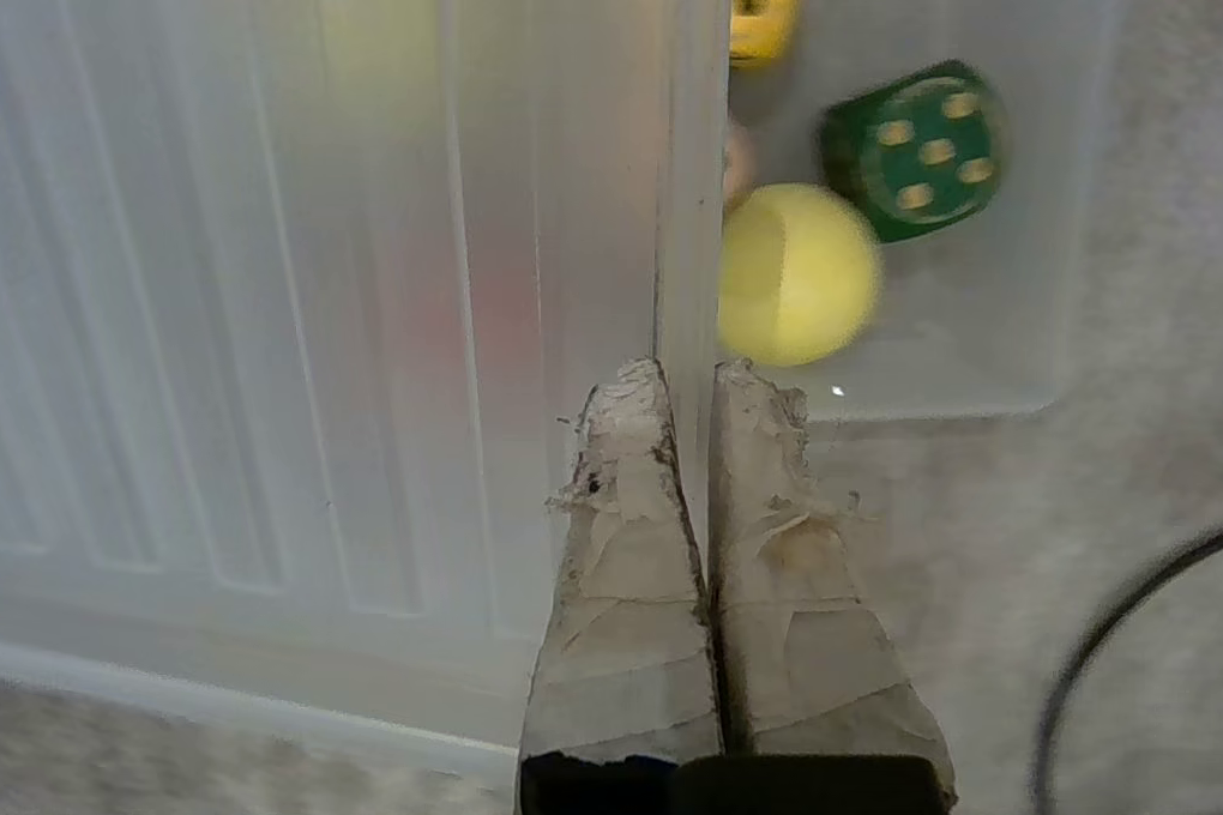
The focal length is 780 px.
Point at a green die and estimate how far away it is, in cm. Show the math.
Position in the image: (913, 160)
Edge pixels: (833, 189), (1003, 119)
Size in pixels = sqrt((1003 - 833)^2 + (189 - 119)^2) = 184 px
True size: about 6.4 cm
Distance from the camera = focal length * true size / size in pixels = 780 * 6.4 / 184 = 27.1 cm
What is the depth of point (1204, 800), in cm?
40.4
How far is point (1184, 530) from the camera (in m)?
0.363
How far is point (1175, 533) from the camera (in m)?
0.363
